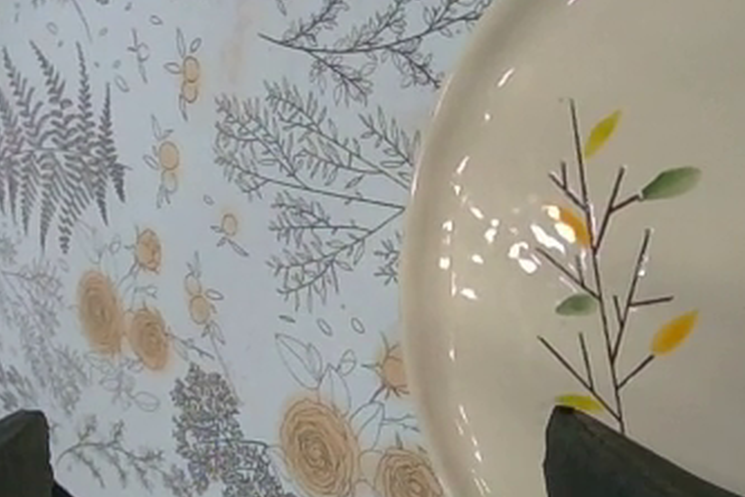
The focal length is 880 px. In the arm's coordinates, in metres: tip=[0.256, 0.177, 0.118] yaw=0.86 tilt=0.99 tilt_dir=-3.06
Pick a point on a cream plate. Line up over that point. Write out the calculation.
Cream plate: pixel (714, 211)
Spot straight below the gripper: (593, 330)
Error right in the image: about 0.026 m
Error up in the image: about 0.031 m
Image right, in the arm's axes = (cos(yaw), sin(yaw)) = (cos(0.86), sin(0.86)) = (0.652, 0.758)
Image up, in the arm's axes = (-sin(yaw), cos(yaw)) = (-0.758, 0.652)
Move = error right * image right + error up * image up = 0.026 * (0.652, 0.758) + 0.031 * (-0.758, 0.652) = (-0.007, 0.040) m
Target = tip + move = (0.256, 0.177) + (-0.007, 0.040) = (0.249, 0.217) m
Distance to move = sqrt((-0.007)^2 + 0.040^2) = 0.041 m
Lined up to begin with (within 0.02 m)? 0.041 >= 0.02, so no
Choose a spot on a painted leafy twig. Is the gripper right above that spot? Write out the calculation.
Painted leafy twig: pixel (585, 216)
Spot straight below the gripper: (593, 330)
Error right in the image: about -0.004 m
Error up in the image: about 0.027 m
Image right, in the arm's axes = (cos(yaw), sin(yaw)) = (cos(0.86), sin(0.86)) = (0.652, 0.758)
Image up, in the arm's axes = (-sin(yaw), cos(yaw)) = (-0.758, 0.652)
Move = error right * image right + error up * image up = -0.004 * (0.652, 0.758) + 0.027 * (-0.758, 0.652) = (-0.023, 0.015) m
Target = tip + move = (0.256, 0.177) + (-0.023, 0.015) = (0.233, 0.192) m
Distance to move = sqrt((-0.023)^2 + 0.015^2) = 0.027 m
Lined up (within 0.02 m)? 0.027 >= 0.02, so no
